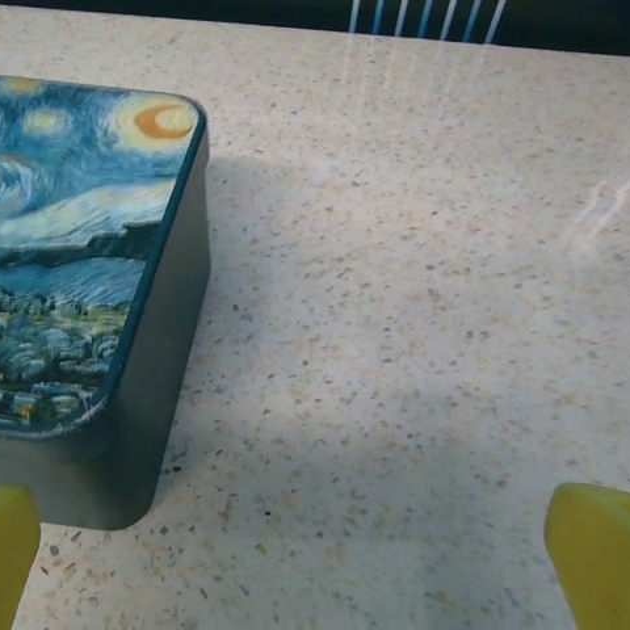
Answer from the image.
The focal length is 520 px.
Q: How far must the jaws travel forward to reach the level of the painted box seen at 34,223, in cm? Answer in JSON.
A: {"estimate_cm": 6.3}
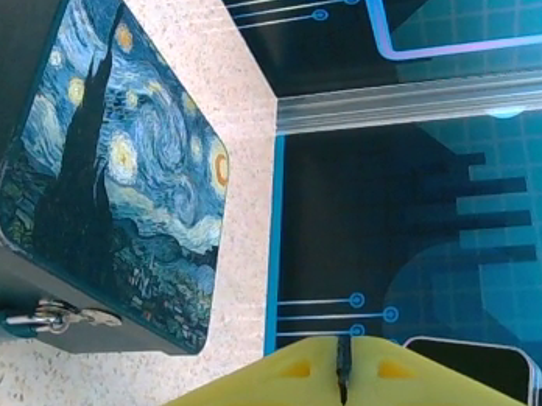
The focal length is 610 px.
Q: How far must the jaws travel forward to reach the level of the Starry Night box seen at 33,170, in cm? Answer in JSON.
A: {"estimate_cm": 11.1}
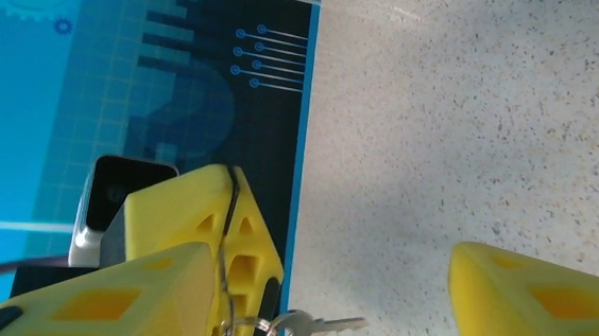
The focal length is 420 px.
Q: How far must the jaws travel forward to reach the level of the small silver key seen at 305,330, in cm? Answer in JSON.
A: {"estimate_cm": 3.4}
